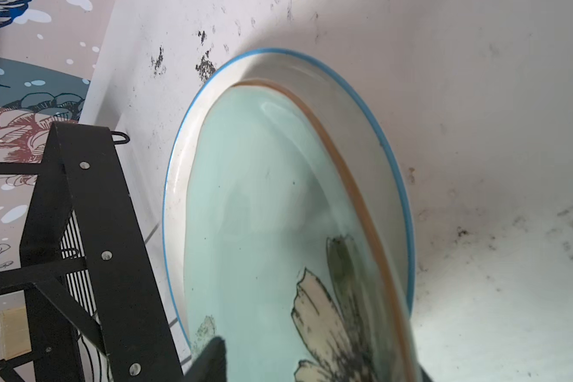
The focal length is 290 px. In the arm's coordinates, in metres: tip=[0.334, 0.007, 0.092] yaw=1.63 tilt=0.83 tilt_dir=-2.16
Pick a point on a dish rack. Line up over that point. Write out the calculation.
Dish rack: pixel (97, 319)
Going straight down, the gripper lands at: (398, 286)
Gap right in the picture ≈ -0.234 m
Gap up in the picture ≈ -0.056 m
Picture right, in the arm's axes = (cos(yaw), sin(yaw)) = (cos(1.63), sin(1.63)) = (-0.059, 0.998)
Picture up, in the arm's axes = (-sin(yaw), cos(yaw)) = (-0.998, -0.059)
Move = gap right × picture right + gap up × picture up = -0.234 × (-0.059, 0.998) + (-0.056) × (-0.998, -0.059) = (0.070, -0.230) m
New position = tip + move = (0.334, 0.007) + (0.070, -0.230) = (0.404, -0.223) m
Length of the move = √(0.070² + (-0.230)²) = 0.240 m
Lined up before moving (within 0.02 m)? 0.240 ≥ 0.02, so no
